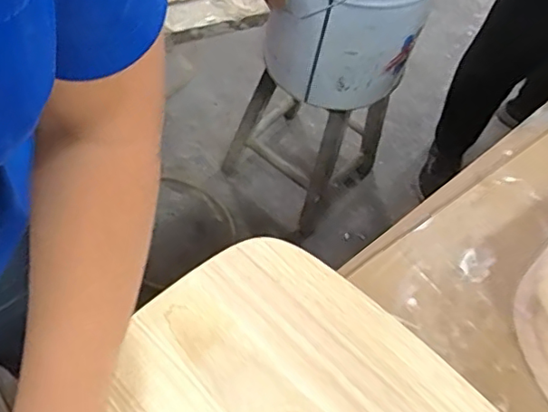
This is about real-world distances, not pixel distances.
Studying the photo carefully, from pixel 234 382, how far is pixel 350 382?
0.09 metres

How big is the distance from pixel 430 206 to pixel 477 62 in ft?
3.06

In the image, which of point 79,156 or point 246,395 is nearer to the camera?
point 79,156

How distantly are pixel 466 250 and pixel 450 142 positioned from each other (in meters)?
1.02

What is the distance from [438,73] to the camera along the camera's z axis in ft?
6.00

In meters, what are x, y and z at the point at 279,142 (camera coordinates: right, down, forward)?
(0.011, -0.180, 1.623)

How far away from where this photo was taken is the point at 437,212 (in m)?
0.64

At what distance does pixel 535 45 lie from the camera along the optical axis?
135.0 centimetres

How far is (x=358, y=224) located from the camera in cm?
152.0

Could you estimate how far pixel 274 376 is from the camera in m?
0.49

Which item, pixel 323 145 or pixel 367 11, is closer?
pixel 367 11

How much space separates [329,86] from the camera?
1049 mm

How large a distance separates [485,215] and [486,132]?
124.2 centimetres

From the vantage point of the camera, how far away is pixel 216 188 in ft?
4.88

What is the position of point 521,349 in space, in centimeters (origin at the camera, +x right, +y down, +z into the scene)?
(21.1, 12.2, 55.4)

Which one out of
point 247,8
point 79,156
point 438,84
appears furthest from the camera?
point 438,84

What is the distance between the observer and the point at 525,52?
4.503 feet

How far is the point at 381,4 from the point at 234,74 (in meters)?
0.85

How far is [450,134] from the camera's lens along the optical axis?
1.56m

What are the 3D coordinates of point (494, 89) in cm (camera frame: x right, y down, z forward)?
(52.0, -28.6, 145.4)

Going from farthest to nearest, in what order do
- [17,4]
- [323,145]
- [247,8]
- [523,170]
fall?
[323,145], [247,8], [523,170], [17,4]

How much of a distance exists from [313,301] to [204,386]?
0.12 meters

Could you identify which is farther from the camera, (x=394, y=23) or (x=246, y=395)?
(x=394, y=23)
